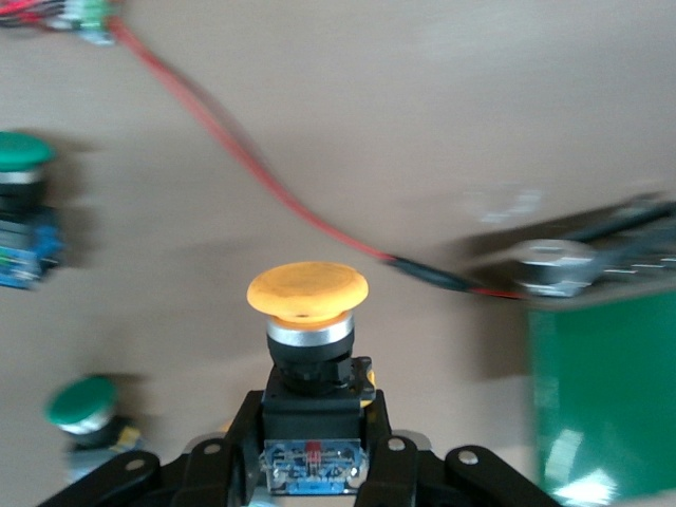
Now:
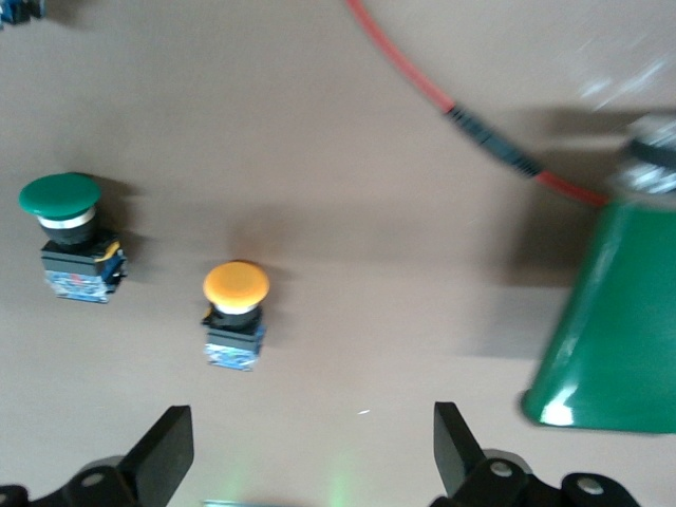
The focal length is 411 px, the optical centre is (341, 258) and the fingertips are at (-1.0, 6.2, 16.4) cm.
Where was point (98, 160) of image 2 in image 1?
[110, 361]
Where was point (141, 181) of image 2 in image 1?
[146, 369]
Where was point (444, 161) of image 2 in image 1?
[392, 295]
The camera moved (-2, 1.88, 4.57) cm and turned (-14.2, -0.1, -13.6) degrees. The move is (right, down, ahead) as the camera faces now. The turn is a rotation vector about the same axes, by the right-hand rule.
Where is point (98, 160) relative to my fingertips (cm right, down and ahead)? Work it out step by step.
In image 1: (110, 361)
Lens distortion: small
With the camera's turn undone = (110, 361) rotated by (14.2, 0.1, 13.6) degrees = (109, 202)
Shift in y = 202 − 160 = 42 px
Pixels from centre = 202 − 258 = -56 px
Depth = (focal length × move down − pixels from centre × move ahead) / shift = (411 × 1.88 − (-56) × 4.57) / 42 = (772.68 − (-255.92)) / 42 = 1028.6 / 42 = 24.5 cm
Right of the camera = (x − centre x) × depth / focal length = (98 − 341) × 24.5 / 411 = -14.5 cm
Down from the camera = (y − centre y) × depth / focal length = (160 − 258) × 24.5 / 411 = -5.8 cm
From the fingertips = (right, down, depth) − fingertips = (-14.5, -5.8, 24.5) − (-1.0, 6.2, 16.4) = (-13.5, -12.0, 8.1) cm
Between the fingers? no
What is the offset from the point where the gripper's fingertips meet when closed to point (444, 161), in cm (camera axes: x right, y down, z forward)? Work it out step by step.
In image 1: (392, 295)
Lens distortion: small
With the camera's turn undone = (392, 295) rotated by (14.2, 0.1, 13.6) degrees = (395, 205)
Shift in x = 395 − 444 = -49 px
Pixels from centre = 395 − 341 = 54 px
Depth = (focal length × move right − pixels from centre × move ahead) / shift = (411 × (-2) − 54 × 4.57) / (-49) = (-822 − 246.78) / (-49) = -1068.78 / (-49) = 21.8 cm
Right of the camera = (x − centre x) × depth / focal length = (444 − 341) × 21.8 / 411 = 5.5 cm
Down from the camera = (y − centre y) × depth / focal length = (161 − 258) × 21.8 / 411 = -5.1 cm
From the fingertips = (right, down, depth) − fingertips = (5.5, -5.1, 21.8) − (-1.0, 6.2, 16.4) = (6.5, -11.3, 5.4) cm
Between the fingers? no
